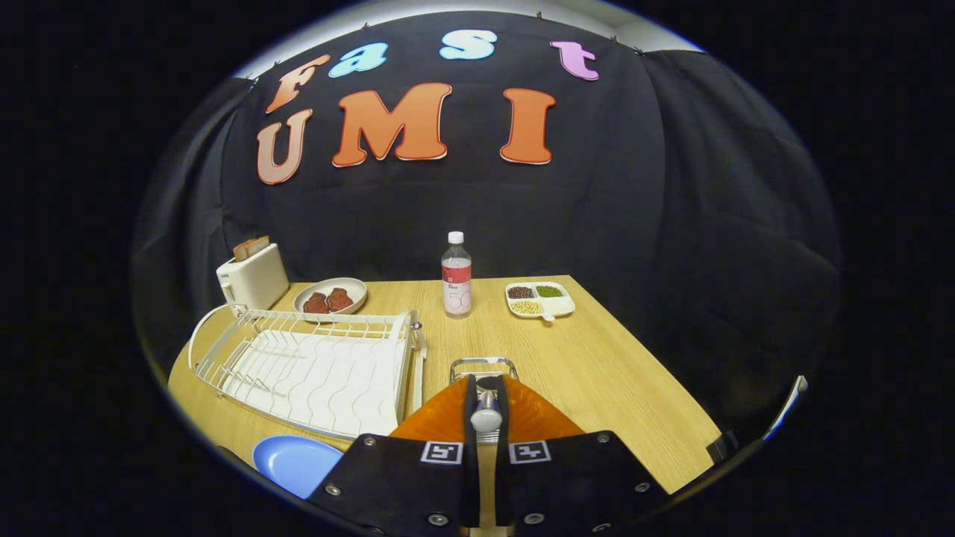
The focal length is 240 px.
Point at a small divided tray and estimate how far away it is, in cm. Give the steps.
Position in the image: (552, 306)
Opposite edges: (507, 301), (573, 301)
Apparent size = 573 - 507 = 66 px
Real size ≈ 14.7 cm
Distance from the camera = focal length × real size / apparent size = 240 × 14.7 / 66 = 53.5 cm
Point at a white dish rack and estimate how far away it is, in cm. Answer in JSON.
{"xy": [313, 368], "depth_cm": 29.8}
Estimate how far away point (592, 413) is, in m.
0.252
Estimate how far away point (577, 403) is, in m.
0.273
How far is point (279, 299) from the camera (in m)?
0.484
